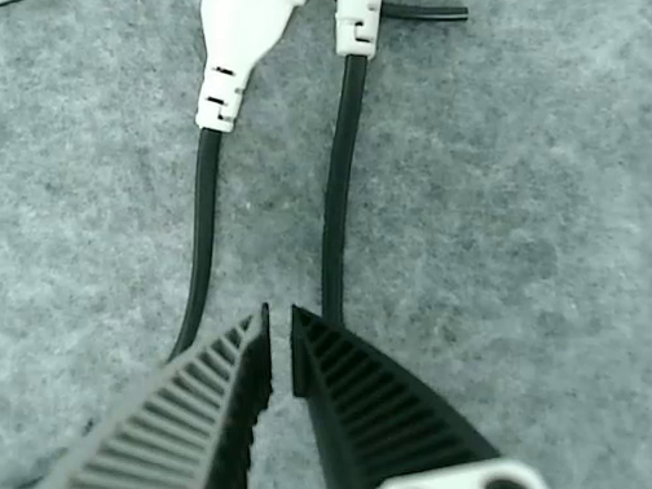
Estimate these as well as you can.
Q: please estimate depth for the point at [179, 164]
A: 123 mm
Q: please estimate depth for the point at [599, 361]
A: 135 mm
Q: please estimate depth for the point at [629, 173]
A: 125 mm
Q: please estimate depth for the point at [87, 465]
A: 82 mm
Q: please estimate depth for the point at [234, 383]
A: 98 mm
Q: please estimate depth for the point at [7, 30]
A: 117 mm
